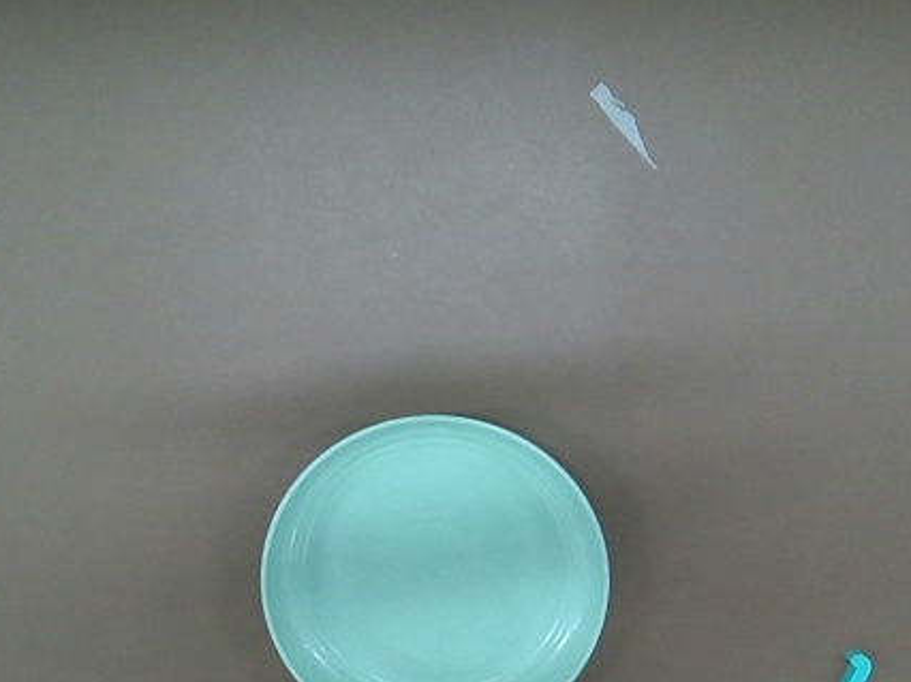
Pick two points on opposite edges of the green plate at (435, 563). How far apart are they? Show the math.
Real size ≈ 19.8 cm
Opposite edges: (261, 579), (608, 579)
Size in pixels = 608 - 261 = 347 px
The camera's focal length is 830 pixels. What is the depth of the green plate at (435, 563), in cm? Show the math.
Distance from the camera = focal length × real size / size in pixels = 830 × 19.8 / 347 = 47.4 cm
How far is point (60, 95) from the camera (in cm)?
44.5
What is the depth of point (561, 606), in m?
0.49
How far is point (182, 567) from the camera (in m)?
0.50
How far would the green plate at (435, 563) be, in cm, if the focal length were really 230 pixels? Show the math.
Distance from the camera = focal length × real size / size in pixels = 230 × 19.8 / 347 = 13.1 cm
